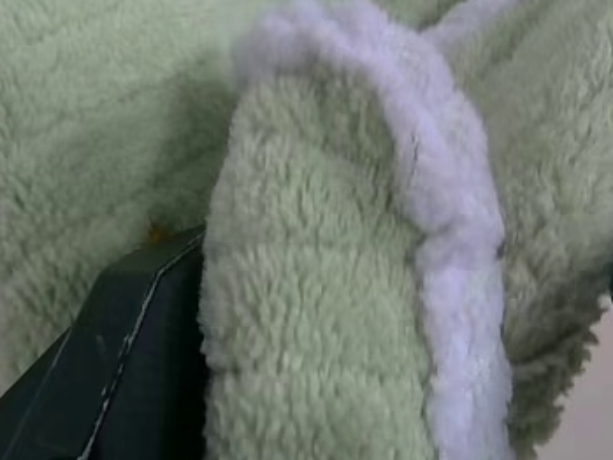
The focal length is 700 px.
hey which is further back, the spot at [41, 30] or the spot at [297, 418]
the spot at [41, 30]

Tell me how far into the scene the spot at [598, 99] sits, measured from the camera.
8.7 centimeters

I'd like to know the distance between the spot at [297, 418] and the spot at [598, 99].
5.6 centimeters

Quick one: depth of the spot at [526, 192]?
8.5 centimeters

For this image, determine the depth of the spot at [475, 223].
7.7 centimeters

